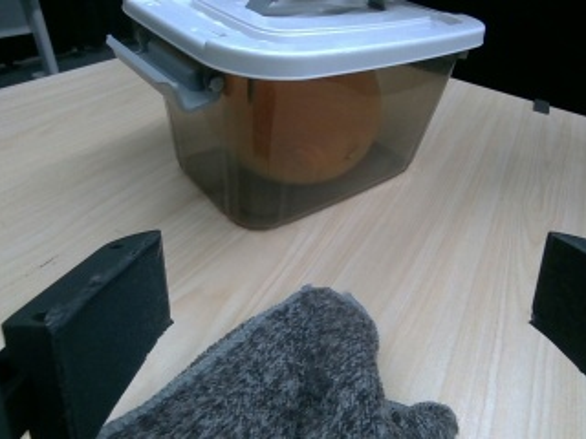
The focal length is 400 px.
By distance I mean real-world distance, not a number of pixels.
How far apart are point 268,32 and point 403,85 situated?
0.12 metres

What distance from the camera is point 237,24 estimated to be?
21.7 centimetres

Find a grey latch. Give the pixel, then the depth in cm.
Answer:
(169,70), 23.8 cm

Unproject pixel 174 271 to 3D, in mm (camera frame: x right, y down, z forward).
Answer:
(-75, 33, 257)

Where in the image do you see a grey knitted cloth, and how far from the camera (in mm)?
(293, 375), 192 mm

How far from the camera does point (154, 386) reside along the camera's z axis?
19.9cm

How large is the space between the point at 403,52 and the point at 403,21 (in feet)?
0.15

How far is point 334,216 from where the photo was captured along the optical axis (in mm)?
315

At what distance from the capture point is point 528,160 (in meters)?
0.42

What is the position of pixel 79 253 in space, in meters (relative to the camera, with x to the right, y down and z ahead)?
(-0.137, 0.022, 0.263)

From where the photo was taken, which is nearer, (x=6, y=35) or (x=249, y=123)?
(x=249, y=123)

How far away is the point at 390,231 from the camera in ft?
1.00

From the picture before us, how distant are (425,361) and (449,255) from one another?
9.7 cm

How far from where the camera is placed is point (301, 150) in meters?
0.26

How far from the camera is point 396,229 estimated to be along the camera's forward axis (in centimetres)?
30.9

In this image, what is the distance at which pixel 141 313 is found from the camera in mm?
81

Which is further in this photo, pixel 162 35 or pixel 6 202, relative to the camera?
pixel 6 202

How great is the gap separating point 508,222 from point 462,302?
0.12 metres

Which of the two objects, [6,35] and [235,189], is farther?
[6,35]

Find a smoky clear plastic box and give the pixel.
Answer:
(293, 172)
